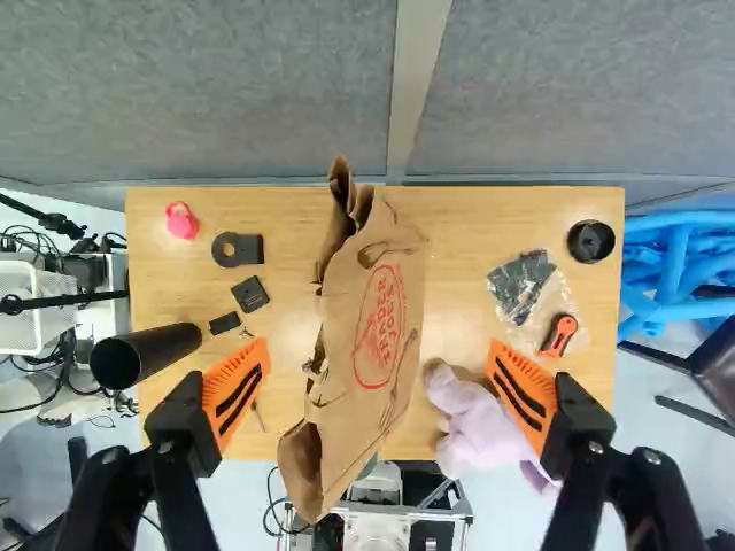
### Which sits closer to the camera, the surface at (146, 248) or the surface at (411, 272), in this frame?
the surface at (411, 272)

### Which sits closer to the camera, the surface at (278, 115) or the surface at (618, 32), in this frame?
the surface at (618, 32)

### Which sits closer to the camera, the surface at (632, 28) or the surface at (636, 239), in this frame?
the surface at (632, 28)

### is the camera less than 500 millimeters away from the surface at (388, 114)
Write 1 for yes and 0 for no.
1

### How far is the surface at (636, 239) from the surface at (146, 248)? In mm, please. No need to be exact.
1649 millimeters

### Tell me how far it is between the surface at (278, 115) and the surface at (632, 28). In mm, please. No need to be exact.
375 millimeters

